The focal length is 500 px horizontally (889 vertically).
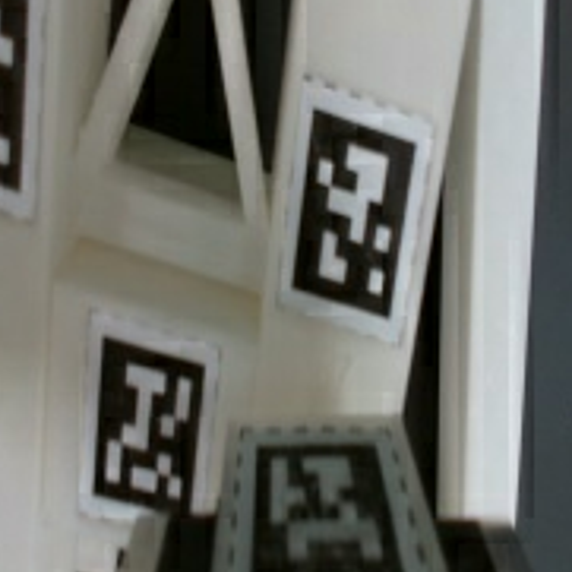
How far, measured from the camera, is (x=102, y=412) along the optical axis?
0.099 metres

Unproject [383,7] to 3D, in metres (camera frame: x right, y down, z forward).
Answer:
(0.017, -0.028, 0.089)

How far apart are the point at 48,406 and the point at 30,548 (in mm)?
18

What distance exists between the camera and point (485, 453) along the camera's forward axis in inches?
7.15

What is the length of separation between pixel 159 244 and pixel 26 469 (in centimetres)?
3.6

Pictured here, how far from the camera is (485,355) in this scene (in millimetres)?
175

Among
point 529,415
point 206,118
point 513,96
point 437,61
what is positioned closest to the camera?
point 437,61

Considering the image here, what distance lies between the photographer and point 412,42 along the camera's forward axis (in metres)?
0.090

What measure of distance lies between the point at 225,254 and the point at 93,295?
2.6cm

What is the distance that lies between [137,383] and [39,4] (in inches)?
1.65

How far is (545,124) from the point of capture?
192mm

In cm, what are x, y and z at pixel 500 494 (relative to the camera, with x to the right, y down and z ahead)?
(7.9, 4.3, 18.4)

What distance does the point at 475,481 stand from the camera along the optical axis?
0.601 ft

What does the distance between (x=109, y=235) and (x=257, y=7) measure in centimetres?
9.5

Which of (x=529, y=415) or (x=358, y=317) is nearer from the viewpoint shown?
(x=358, y=317)

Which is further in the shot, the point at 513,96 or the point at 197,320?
the point at 513,96

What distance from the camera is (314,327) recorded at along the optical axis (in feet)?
0.322

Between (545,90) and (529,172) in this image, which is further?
(545,90)

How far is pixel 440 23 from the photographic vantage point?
9.0cm

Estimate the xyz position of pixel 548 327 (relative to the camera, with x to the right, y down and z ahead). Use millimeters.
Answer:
(108, 10, 207)

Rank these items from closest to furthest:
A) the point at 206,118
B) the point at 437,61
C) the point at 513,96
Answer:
the point at 437,61, the point at 513,96, the point at 206,118

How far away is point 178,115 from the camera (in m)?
0.184

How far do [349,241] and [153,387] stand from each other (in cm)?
4.2
